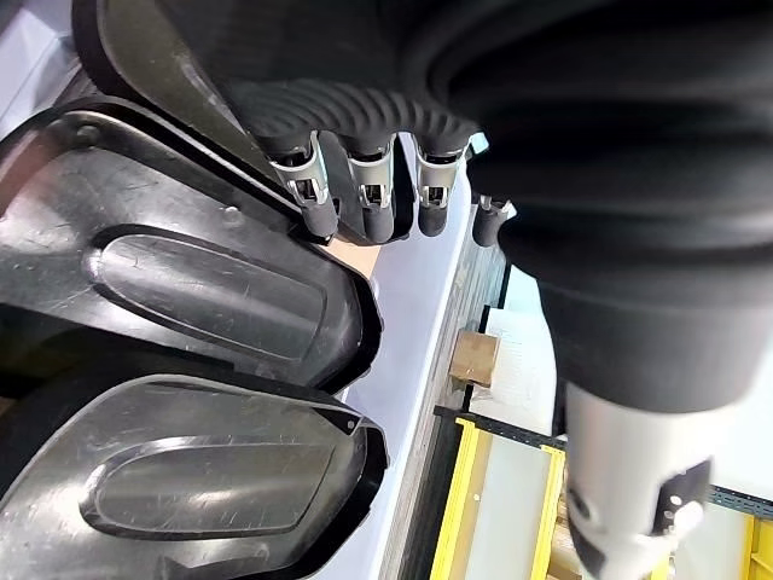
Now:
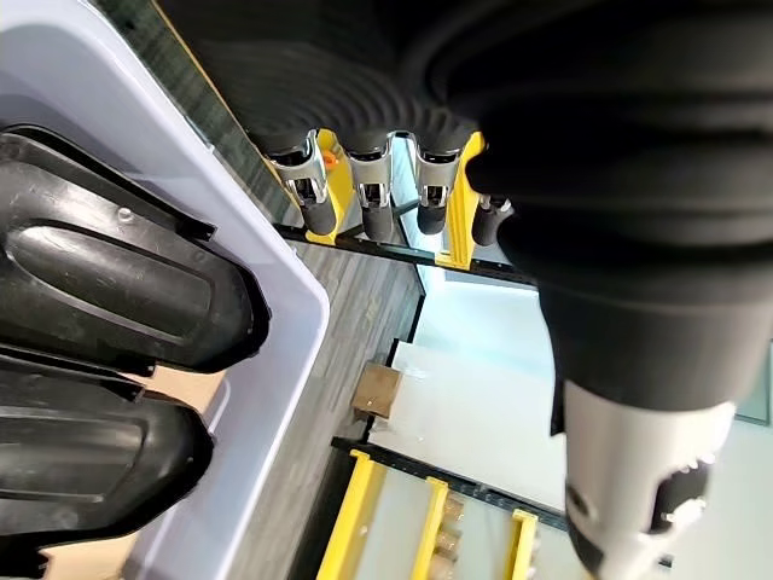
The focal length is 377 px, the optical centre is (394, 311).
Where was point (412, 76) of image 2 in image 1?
on the gripper
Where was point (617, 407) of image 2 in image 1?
on the gripper
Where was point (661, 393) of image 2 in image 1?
on the gripper
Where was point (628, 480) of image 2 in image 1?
on the gripper
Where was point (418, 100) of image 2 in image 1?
on the gripper
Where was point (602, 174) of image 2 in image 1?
on the gripper
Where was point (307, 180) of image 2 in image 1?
on the gripper
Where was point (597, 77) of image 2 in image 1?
on the gripper
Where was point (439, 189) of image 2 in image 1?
on the gripper
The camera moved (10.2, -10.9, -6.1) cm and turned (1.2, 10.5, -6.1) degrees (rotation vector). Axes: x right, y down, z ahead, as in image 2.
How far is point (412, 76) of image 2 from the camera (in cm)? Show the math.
Same point in image 1: it moves with the camera, so can't triangulate
Depth by eye ≈ 6.4 cm
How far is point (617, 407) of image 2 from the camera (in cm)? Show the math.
Same point in image 1: it moves with the camera, so can't triangulate
Depth by eye ≈ 6.1 cm
